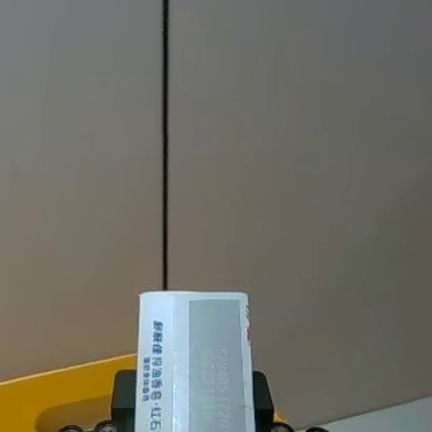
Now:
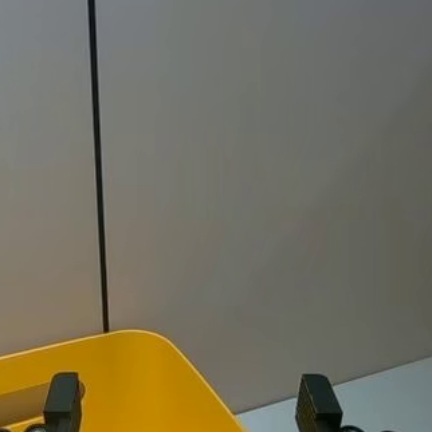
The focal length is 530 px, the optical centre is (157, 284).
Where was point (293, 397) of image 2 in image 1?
[344, 418]
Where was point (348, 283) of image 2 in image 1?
[403, 304]
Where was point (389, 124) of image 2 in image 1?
out of view
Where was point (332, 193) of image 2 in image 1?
[389, 215]
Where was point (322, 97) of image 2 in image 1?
[383, 121]
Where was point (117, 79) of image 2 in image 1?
[186, 105]
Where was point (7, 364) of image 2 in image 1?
[70, 375]
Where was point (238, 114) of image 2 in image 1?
[299, 138]
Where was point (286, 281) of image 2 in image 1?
[341, 301]
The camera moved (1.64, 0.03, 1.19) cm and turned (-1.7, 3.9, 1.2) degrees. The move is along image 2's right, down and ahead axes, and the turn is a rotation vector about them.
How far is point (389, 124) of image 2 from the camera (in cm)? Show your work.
In image 1: out of view, so can't triangulate
Depth by eye ≈ 39.4 cm
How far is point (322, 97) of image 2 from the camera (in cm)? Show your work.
In image 1: (383, 121)
Lens distortion: small
With the camera's turn undone = (383, 121) rotated by (1.7, -3.9, -1.2) degrees = (340, 104)
Shift in x = 340 − 322 = 18 px
Pixels from centre = 340 − 157 = 183 px
Depth = (focal length × move right − pixels from centre × move ahead) ÷ shift = (530 × 1.64 − 183 × 1.19) ÷ 18 = (869.2 − 217.77) ÷ 18 = 651.43 ÷ 18 = 36.2 cm
